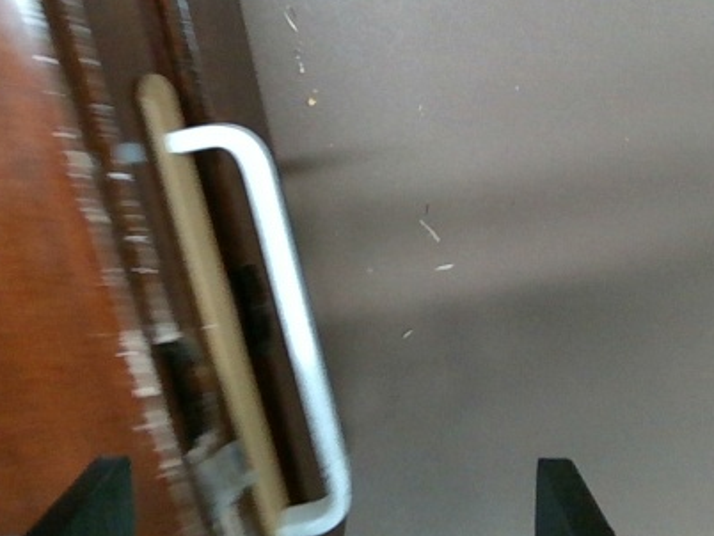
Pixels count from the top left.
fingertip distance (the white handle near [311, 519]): 11.5 cm
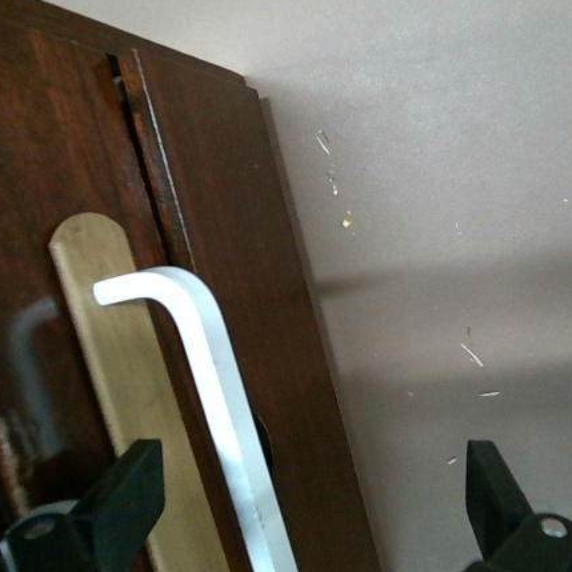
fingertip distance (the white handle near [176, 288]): 6.8 cm
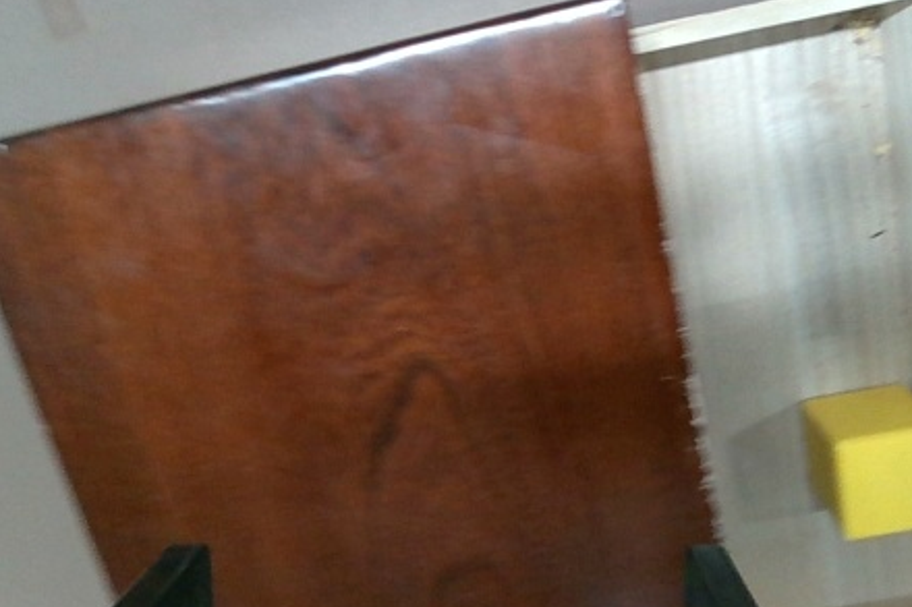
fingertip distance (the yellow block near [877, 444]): 25.7 cm
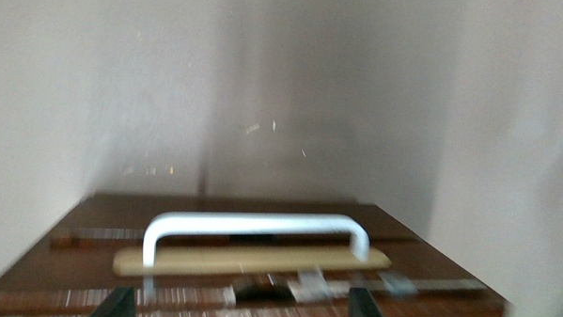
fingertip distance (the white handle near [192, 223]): 9.9 cm
